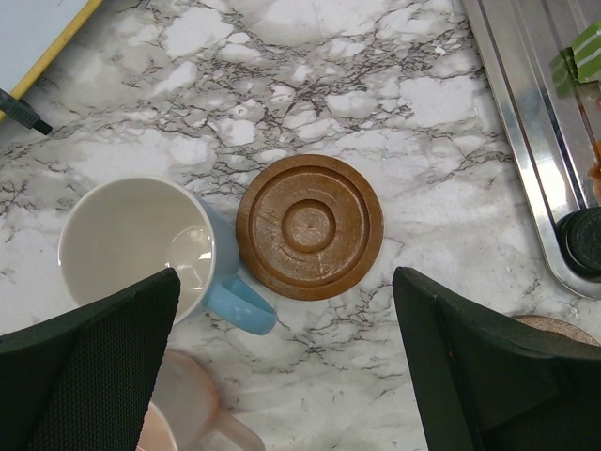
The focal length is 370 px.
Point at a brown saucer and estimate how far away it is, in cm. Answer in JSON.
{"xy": [310, 221], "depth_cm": 27.8}
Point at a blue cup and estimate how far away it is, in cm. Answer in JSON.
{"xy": [136, 225], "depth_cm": 23.5}
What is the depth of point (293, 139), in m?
0.292
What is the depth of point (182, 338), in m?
0.281
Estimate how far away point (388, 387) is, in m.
0.268
